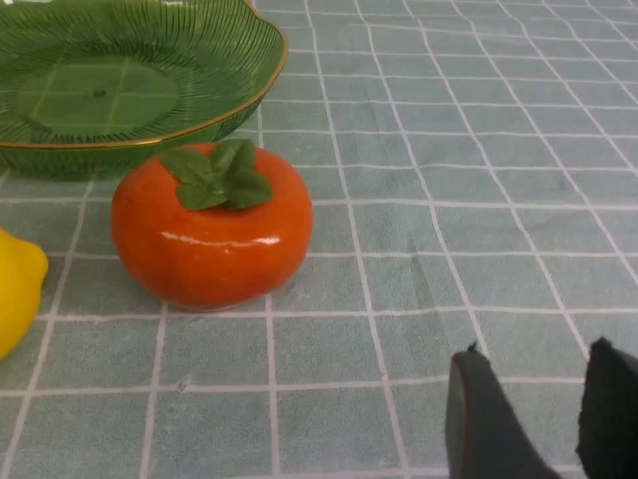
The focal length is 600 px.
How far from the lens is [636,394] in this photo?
3.95 inches

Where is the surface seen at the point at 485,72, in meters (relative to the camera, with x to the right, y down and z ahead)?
(0.130, -0.130, 0.480)

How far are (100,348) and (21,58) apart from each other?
0.910 feet

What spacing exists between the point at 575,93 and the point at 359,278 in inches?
10.78

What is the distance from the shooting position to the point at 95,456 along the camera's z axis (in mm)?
219

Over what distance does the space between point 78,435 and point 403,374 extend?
0.437 ft

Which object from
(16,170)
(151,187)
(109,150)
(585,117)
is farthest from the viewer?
(585,117)

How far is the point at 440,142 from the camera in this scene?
1.313 feet

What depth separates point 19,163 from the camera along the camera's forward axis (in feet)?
1.02

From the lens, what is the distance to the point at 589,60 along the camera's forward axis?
51.2 cm

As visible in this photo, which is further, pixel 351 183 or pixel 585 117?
pixel 585 117

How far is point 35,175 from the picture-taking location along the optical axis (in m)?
0.34

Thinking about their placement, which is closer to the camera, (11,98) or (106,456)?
(106,456)

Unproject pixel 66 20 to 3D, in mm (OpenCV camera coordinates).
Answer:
(-191, -166, 456)

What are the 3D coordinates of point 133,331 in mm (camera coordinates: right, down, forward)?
(-81, 41, 263)

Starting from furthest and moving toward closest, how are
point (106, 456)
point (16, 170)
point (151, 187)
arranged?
point (16, 170) → point (151, 187) → point (106, 456)

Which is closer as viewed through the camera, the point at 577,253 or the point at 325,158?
the point at 577,253

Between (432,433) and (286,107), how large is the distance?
253 millimetres

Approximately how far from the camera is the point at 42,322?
0.858 ft

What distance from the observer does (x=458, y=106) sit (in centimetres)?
43.6

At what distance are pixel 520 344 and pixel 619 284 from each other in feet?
0.25

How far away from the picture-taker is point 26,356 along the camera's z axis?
24.8 centimetres

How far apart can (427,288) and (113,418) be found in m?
0.16
